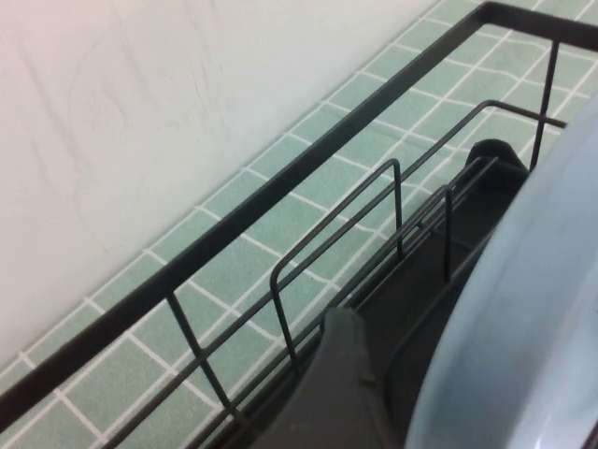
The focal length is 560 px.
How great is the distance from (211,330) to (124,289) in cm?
8.1

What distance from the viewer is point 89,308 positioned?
1.291ft

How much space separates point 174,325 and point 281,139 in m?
0.187

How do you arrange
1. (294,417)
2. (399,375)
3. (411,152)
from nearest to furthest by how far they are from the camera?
1. (294,417)
2. (399,375)
3. (411,152)

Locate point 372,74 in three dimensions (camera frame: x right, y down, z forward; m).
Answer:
(0.071, -0.141, 0.510)

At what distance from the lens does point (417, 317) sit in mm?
325

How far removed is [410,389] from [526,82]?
0.924 feet

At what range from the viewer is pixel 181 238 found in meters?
0.418

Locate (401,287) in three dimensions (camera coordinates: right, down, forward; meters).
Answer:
(0.065, 0.034, 0.342)

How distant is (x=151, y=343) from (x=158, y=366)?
18 mm

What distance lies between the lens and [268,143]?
47.5 cm

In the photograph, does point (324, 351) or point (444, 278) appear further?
point (444, 278)

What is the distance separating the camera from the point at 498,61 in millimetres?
478

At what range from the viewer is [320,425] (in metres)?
0.070

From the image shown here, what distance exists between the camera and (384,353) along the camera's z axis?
1.037 feet

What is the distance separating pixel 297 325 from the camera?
1.129 ft

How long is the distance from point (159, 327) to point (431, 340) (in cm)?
17.2

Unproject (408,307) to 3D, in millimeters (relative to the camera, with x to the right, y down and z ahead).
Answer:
(68, 44, 332)

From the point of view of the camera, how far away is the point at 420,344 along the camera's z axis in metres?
0.311

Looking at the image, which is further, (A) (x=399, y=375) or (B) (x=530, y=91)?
(B) (x=530, y=91)

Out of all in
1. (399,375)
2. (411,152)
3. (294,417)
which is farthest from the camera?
(411,152)

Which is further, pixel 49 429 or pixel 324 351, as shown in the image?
pixel 49 429

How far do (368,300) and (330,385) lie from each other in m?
0.263
